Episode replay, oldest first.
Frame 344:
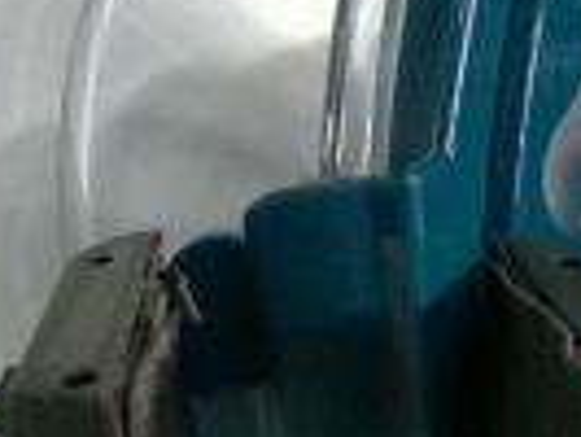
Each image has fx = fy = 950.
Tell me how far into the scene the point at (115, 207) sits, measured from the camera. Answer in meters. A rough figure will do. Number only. 0.18
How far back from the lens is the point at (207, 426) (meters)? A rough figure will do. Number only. 0.10
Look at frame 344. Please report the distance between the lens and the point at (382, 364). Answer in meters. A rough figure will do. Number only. 0.09
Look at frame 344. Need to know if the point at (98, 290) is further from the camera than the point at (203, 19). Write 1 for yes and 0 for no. 0
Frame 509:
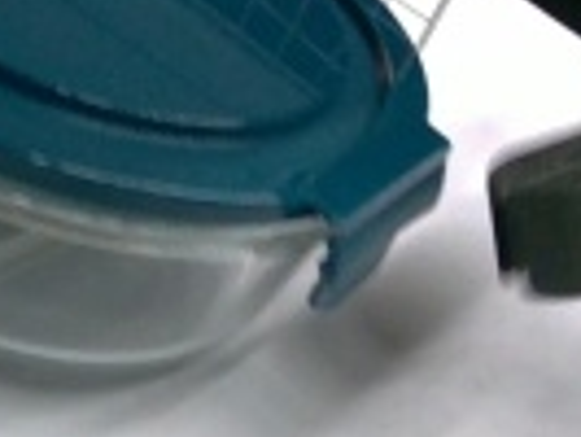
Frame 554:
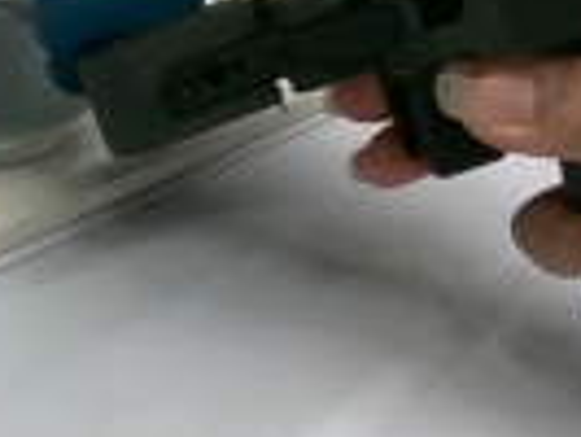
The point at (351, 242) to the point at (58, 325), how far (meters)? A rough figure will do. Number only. 0.10
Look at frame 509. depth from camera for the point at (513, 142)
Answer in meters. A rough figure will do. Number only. 0.41
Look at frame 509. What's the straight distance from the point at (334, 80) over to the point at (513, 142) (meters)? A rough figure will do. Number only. 0.20
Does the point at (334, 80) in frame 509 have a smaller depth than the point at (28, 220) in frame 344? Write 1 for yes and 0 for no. 0
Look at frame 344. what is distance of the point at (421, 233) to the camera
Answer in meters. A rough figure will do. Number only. 0.09
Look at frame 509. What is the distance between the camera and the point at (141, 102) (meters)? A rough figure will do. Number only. 0.18
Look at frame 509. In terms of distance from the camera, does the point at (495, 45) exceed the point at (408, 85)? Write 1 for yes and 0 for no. 1
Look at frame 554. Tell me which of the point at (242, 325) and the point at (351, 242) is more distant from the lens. point at (351, 242)
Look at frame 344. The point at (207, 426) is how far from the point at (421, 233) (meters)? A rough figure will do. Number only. 0.03
